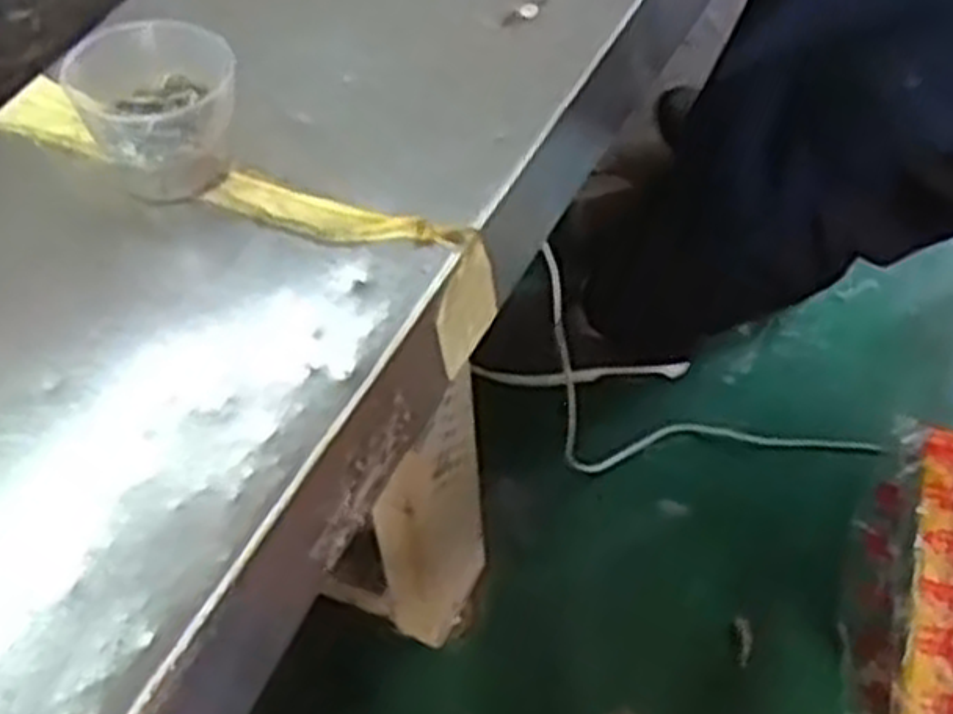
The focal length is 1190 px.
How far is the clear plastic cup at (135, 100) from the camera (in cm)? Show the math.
Opposite edges: (147, 19), (147, 201)
Actual span ≈ 7.5 cm
Span in the image = 201 - 19 = 182 px
Depth = focal length * actual span / span in the image = 1190 * 7.5 / 182 = 49.0 cm
